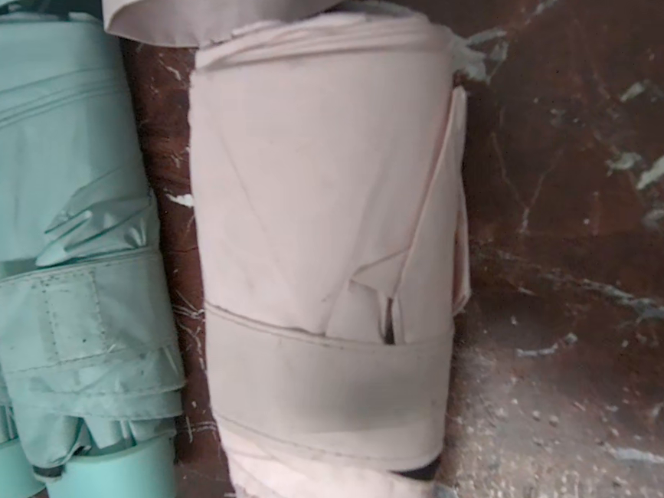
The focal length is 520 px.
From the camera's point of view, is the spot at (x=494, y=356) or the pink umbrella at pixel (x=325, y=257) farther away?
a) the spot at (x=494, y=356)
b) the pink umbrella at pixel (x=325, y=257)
a)

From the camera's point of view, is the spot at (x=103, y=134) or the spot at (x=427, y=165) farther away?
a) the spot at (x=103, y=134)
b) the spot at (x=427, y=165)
a)

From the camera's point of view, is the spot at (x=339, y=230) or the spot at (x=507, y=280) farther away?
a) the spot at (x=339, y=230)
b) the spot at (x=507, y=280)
b)

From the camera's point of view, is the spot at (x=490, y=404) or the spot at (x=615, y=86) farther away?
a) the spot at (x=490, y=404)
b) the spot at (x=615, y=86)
a)

